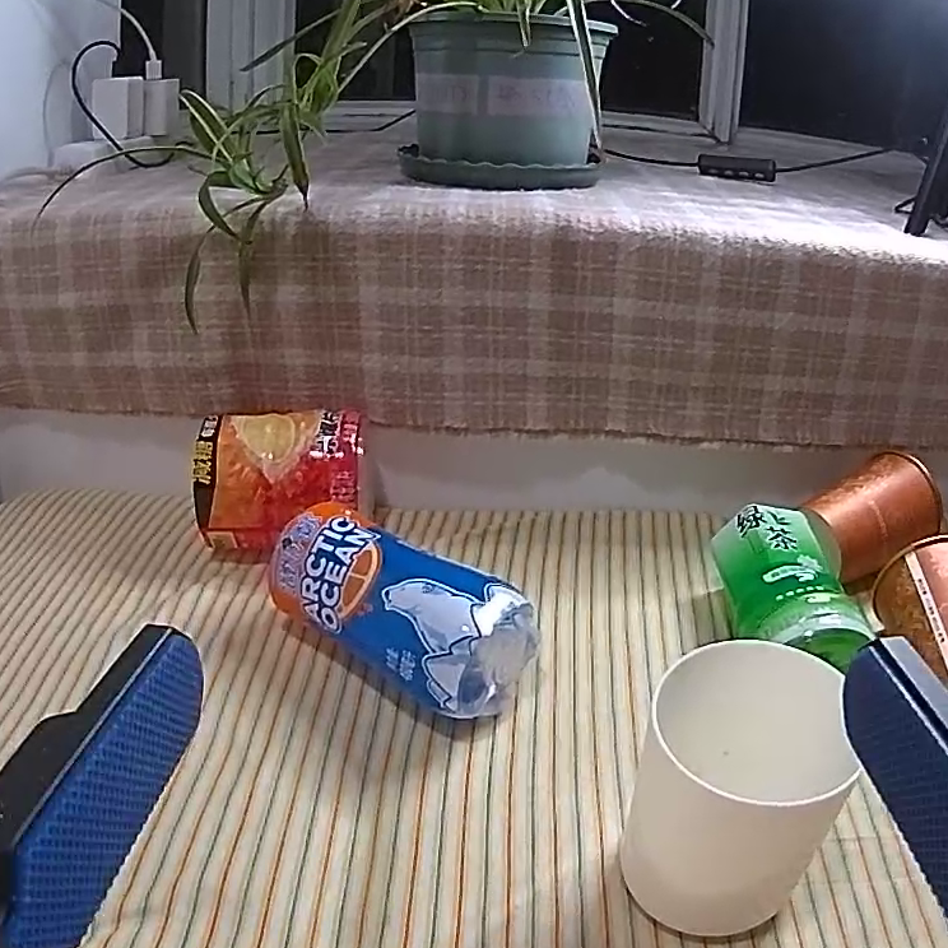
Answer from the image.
The breadth of the blue Arctic Ocean bottle near (405, 617) is about sixty-three millimetres.
In the depth comparison of the orange can near (277, 479) and the blue Arctic Ocean bottle near (405, 617), the closer one is the blue Arctic Ocean bottle.
The segment joining the plant near (505, 71) and the blue Arctic Ocean bottle near (405, 617) has a length of three hundred fifty-seven millimetres.
In this image, the depth of the plant near (505, 71) is roughly four hundred ninety millimetres.
